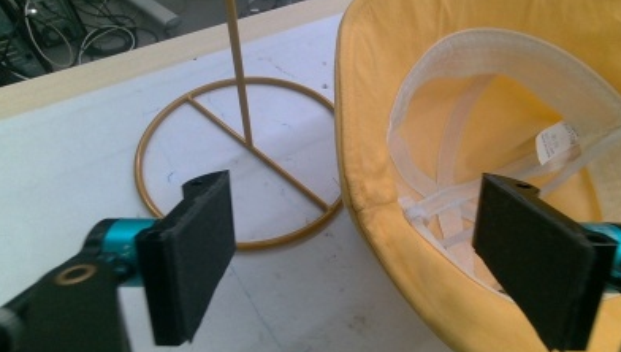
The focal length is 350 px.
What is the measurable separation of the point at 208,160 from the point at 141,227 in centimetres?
17.9

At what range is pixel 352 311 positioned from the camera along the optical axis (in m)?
0.193

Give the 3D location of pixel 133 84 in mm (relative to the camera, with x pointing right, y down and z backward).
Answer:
(-148, -77, -292)

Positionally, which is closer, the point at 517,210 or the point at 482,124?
the point at 517,210

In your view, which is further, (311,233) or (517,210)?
(311,233)

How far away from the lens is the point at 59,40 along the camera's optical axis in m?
1.325

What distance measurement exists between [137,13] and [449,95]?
5.337 feet

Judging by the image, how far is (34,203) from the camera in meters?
0.222

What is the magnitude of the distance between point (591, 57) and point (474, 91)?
0.063m

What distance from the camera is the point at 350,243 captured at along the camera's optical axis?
0.217m

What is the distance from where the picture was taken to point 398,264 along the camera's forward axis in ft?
0.354

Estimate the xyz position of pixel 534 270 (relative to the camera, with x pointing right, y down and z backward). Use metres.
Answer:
(0.050, 0.021, -0.075)

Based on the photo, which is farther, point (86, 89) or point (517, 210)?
point (86, 89)

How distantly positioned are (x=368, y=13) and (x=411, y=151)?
0.379 ft

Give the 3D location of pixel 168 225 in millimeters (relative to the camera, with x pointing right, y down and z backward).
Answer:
(-29, 10, -70)

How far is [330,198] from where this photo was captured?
0.235 m

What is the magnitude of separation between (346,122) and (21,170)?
241 mm

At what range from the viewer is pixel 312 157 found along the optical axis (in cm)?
25.6

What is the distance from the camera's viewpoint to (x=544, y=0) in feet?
0.594

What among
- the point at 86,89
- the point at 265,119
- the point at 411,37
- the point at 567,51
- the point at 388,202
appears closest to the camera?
the point at 388,202

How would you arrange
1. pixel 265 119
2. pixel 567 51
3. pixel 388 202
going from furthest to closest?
pixel 265 119
pixel 567 51
pixel 388 202

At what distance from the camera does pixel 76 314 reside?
0.172ft

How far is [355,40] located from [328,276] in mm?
133
